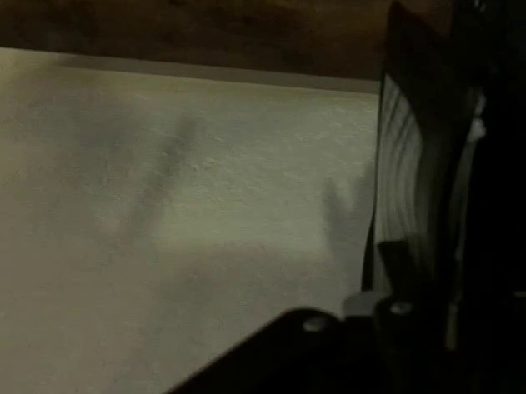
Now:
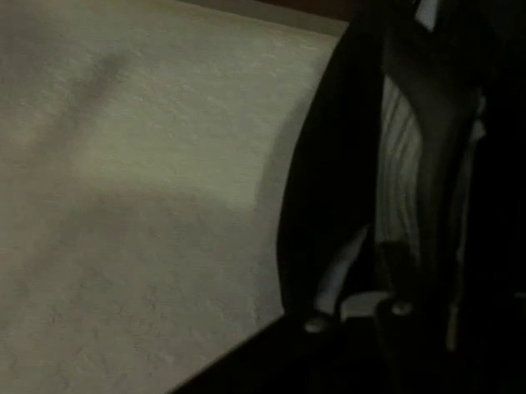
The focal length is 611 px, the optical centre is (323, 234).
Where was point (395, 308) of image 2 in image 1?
on the gripper
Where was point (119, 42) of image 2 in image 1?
[200, 130]
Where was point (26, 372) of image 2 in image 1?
out of view
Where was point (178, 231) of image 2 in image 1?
[266, 301]
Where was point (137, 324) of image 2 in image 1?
hidden
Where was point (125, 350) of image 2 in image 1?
out of view
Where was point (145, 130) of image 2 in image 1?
[229, 210]
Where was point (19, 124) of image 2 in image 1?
[124, 217]
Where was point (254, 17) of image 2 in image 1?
[317, 89]
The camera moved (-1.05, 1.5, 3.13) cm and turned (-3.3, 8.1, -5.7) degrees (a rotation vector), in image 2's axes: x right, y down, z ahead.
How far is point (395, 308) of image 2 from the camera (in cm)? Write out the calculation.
Match in image 1: it moves with the camera, so can't triangulate
Estimated depth ≈ 12.4 cm
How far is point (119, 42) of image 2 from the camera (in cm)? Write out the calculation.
Match in image 1: (200, 130)
Lens distortion: small
Without the rotation = (200, 130) rotated by (3.3, -8.1, 5.7) degrees = (118, 72)
Disparity in y = 72 − 42 = 30 px
Pixels from centre = 72 − 234 = -162 px
Depth = (focal length × move down − pixels from centre × move ahead) / disparity = (611 × 1.5 − (-162) × 3.13) / 30 = (916.5 − (-507.06)) / 30 = 1423.56 / 30 = 47.5 cm
